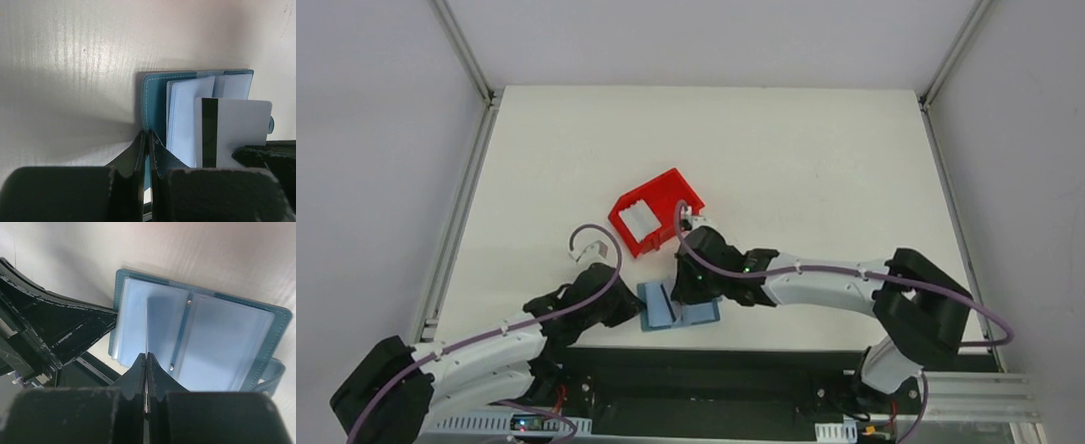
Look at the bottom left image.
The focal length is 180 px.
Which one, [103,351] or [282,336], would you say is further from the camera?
[103,351]

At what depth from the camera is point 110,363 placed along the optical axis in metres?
0.242

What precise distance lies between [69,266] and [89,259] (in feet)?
0.117

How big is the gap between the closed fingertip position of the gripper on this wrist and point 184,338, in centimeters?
4.4

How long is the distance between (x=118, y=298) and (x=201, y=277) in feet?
0.295

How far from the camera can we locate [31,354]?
5.68 inches

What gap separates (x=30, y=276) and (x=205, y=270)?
0.251 metres

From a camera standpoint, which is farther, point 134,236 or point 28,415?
point 134,236

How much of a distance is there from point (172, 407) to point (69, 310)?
0.156m

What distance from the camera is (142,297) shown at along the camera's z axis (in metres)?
0.178

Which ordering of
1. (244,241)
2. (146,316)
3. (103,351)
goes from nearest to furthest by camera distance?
(244,241) → (146,316) → (103,351)

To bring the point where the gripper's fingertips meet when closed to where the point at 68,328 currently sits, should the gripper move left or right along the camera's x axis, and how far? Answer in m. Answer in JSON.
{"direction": "left", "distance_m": 0.071}

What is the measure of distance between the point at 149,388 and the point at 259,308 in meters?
0.112

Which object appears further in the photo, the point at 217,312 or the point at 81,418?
the point at 217,312

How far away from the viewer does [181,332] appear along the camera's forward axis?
0.172 metres

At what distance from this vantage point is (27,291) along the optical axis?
0.452ft

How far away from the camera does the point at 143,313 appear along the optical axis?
0.180 metres

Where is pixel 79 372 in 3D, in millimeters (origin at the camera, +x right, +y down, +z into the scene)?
(-104, 58, 275)

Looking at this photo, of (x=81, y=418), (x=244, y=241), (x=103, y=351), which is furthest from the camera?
(x=103, y=351)

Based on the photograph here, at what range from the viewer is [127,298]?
18.0 cm

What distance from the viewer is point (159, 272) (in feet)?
0.575

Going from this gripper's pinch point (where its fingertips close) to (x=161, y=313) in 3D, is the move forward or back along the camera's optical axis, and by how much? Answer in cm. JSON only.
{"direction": "forward", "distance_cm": 2.6}

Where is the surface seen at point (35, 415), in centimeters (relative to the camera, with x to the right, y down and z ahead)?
(-2.0, 1.5, 3.3)

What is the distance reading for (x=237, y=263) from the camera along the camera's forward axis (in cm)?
14.4

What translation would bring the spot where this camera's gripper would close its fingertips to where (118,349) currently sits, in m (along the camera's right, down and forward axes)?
(-0.032, 0.000, 0.055)

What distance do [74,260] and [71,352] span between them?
12.1cm

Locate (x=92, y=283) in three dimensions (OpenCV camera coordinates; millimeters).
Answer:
(-68, -61, 221)
